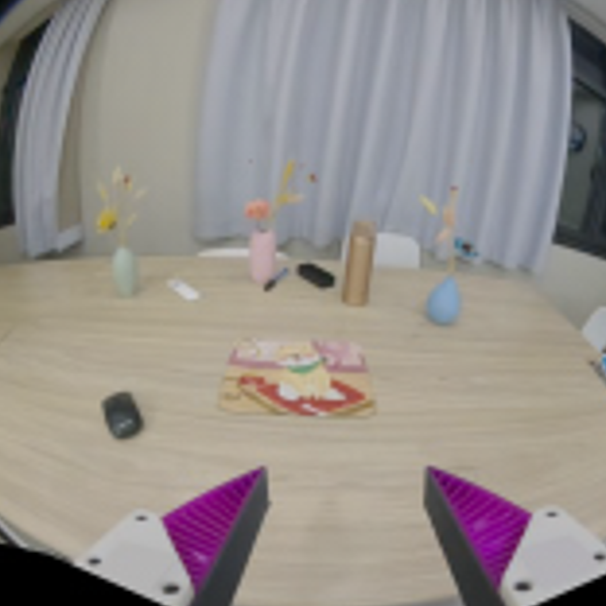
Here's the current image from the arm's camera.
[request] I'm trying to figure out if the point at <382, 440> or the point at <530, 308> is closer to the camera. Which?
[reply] point at <382, 440>
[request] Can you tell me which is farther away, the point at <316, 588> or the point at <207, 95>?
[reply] point at <207, 95>
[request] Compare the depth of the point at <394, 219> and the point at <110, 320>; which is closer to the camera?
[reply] point at <110, 320>
